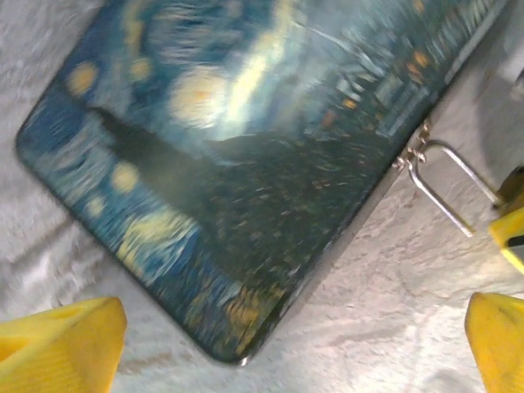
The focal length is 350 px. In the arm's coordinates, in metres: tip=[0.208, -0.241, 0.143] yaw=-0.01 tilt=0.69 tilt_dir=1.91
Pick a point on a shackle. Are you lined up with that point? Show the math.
Shackle: at (443, 179)
Spot straight below the gripper: (350, 279)
Error right in the picture ≈ 0.057 m
Error up in the picture ≈ 0.058 m
Picture right, in the arm's axes = (cos(yaw), sin(yaw)) = (cos(-0.01), sin(-0.01)) = (1.000, -0.010)
Picture up, in the arm's axes = (-sin(yaw), cos(yaw)) = (0.010, 1.000)
Move = error right · picture right + error up · picture up = 0.057 · (1.000, -0.010) + 0.058 · (0.010, 1.000) = (0.058, 0.057) m
Goal = tip + move = (0.208, -0.241) + (0.058, 0.057) = (0.266, -0.184) m
Length of the move = √(0.058² + 0.057²) = 0.081 m
Lined up (within 0.02 m)? 0.081 ≥ 0.02, so no
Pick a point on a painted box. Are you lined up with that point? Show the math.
Painted box: at (221, 129)
Spot straight below the gripper: (350, 279)
Error right in the picture ≈ -0.045 m
Error up in the picture ≈ 0.070 m
Picture right, in the arm's axes = (cos(yaw), sin(yaw)) = (cos(-0.01), sin(-0.01)) = (1.000, -0.010)
Picture up, in the arm's axes = (-sin(yaw), cos(yaw)) = (0.010, 1.000)
Move = error right · picture right + error up · picture up = -0.045 · (1.000, -0.010) + 0.070 · (0.010, 1.000) = (-0.044, 0.070) m
Goal = tip + move = (0.208, -0.241) + (-0.044, 0.070) = (0.164, -0.171) m
Length of the move = √((-0.044)² + 0.070²) = 0.083 m
Lined up (within 0.02 m)? 0.083 ≥ 0.02, so no
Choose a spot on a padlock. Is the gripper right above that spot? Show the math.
Padlock: at (517, 184)
Spot straight below the gripper: (350, 279)
Error right in the picture ≈ 0.088 m
Error up in the picture ≈ 0.049 m
Picture right, in the arm's axes = (cos(yaw), sin(yaw)) = (cos(-0.01), sin(-0.01)) = (1.000, -0.010)
Picture up, in the arm's axes = (-sin(yaw), cos(yaw)) = (0.010, 1.000)
Move = error right · picture right + error up · picture up = 0.088 · (1.000, -0.010) + 0.049 · (0.010, 1.000) = (0.088, 0.048) m
Goal = tip + move = (0.208, -0.241) + (0.088, 0.048) = (0.296, -0.193) m
Length of the move = √(0.088² + 0.048²) = 0.100 m
Lined up (within 0.02 m)? 0.100 ≥ 0.02, so no
